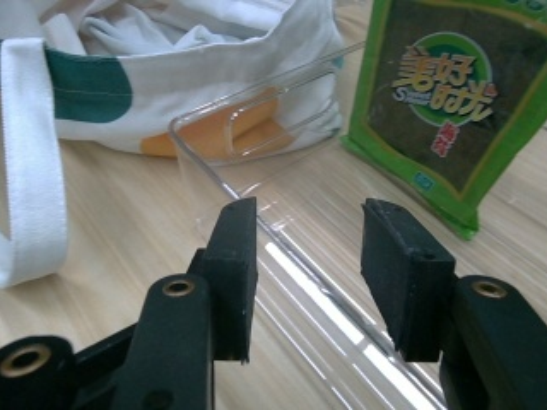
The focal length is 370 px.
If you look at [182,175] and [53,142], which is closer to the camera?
[53,142]

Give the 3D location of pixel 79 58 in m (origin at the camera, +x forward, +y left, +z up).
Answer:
(0.188, 0.099, 0.074)

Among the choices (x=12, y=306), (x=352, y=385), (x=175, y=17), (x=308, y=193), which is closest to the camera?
(x=352, y=385)

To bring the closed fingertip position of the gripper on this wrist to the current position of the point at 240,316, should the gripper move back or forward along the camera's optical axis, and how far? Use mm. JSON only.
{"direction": "back", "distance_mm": 37}

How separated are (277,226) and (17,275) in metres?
0.140

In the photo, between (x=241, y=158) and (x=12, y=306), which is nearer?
(x=12, y=306)

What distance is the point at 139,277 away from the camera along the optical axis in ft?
0.687

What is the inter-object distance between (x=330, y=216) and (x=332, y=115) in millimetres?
88

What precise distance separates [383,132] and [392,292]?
6.93 inches

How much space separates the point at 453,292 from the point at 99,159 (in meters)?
0.260

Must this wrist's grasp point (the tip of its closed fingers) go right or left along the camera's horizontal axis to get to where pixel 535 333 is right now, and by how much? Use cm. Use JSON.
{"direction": "right", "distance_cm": 3.2}

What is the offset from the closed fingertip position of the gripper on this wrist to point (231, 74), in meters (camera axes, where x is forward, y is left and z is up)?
(0.083, 0.032, 0.077)

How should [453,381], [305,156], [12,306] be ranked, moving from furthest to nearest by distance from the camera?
1. [305,156]
2. [12,306]
3. [453,381]

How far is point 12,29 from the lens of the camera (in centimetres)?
28.3

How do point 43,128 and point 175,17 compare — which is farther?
point 175,17

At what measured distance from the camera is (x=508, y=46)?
162mm

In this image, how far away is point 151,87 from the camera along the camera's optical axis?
0.199 meters

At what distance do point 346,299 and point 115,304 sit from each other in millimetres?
125

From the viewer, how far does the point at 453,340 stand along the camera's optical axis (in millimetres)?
73

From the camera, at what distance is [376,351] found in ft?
0.606

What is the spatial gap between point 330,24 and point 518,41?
11.2 cm

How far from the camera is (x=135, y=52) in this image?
13.13 inches

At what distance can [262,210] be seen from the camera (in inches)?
9.55

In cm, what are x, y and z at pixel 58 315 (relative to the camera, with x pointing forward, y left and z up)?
(19.5, 11.3, -5.8)

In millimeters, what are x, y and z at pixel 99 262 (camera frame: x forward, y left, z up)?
(215, 101, -33)

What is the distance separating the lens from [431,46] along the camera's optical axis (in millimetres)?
188

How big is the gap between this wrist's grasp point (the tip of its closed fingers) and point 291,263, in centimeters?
10.8
